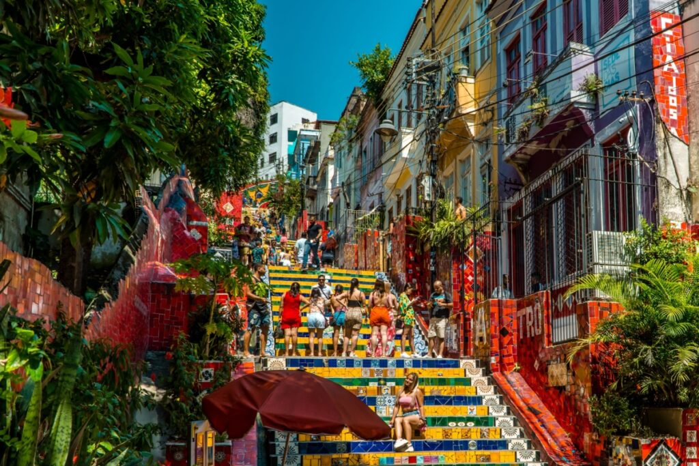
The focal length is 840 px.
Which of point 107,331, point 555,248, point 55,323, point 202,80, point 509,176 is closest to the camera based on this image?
point 55,323

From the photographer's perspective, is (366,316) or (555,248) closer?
(555,248)

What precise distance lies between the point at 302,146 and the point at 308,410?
175 feet

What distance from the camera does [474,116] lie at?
73.9 feet

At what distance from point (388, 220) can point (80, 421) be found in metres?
28.3

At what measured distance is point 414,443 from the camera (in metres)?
11.8

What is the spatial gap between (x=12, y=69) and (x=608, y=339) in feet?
25.7

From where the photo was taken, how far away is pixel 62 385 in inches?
232

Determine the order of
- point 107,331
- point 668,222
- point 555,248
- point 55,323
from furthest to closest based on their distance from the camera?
point 555,248, point 668,222, point 107,331, point 55,323

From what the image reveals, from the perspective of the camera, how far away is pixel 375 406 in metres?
13.0

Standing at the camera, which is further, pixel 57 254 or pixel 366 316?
pixel 366 316

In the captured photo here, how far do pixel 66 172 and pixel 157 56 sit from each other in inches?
111

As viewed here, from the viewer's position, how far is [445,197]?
74.9 feet

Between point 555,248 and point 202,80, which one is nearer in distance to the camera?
point 555,248

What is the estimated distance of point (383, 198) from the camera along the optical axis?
3466 cm

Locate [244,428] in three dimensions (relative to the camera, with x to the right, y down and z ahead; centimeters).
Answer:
(-111, 205, 880)

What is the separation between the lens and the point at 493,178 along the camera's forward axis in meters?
21.2

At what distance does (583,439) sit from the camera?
1145 cm

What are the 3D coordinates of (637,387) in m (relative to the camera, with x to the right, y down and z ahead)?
(3.75, 2.00, 10.88)

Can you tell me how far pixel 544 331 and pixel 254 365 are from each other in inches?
190

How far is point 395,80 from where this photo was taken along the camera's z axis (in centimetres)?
3166

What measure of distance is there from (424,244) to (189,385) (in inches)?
429

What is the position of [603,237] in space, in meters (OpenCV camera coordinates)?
(3.66, 0.07, 12.09)
